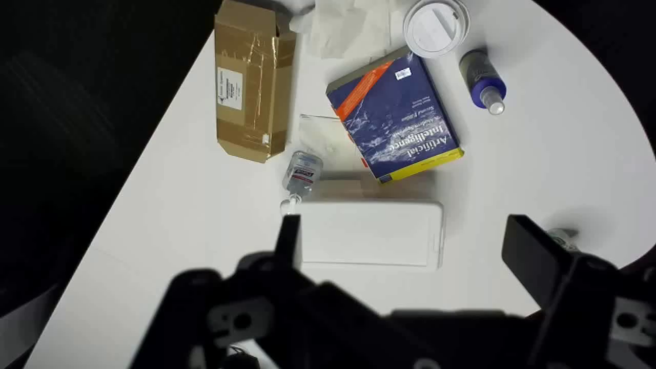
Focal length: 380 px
**Question:** the camera and the surface at <240, 154> less than 1.6 meters apart?
**Answer:** yes

**Question:** How far off is the blue bottle near <482, 79> from whoever took this picture in m?
**Answer:** 0.552 meters

**Question:** Work out how far the surface at <104, 310> is from the camera's viewpoint. In m, please.
**Answer:** 1.343 meters

**Question:** Determine whether the surface at <270, 166> is positioned at a distance of less than 1 meter from the camera.
**Answer:** yes

